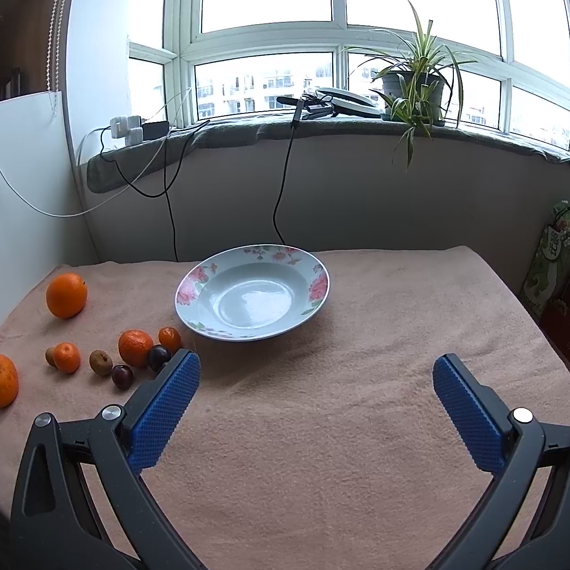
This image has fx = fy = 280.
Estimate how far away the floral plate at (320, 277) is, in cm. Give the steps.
Physical span: about 17.5 cm
Edges: (174, 307), (329, 278)
Span in pixels = sqrt((329 - 174)^2 + (307 - 278)^2) = 158 px
Depth = focal length * physical span / span in pixels = 280 * 17.5 / 158 = 31.0 cm
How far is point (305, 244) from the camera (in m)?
0.565
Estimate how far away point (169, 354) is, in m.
0.240
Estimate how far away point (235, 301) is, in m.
0.327
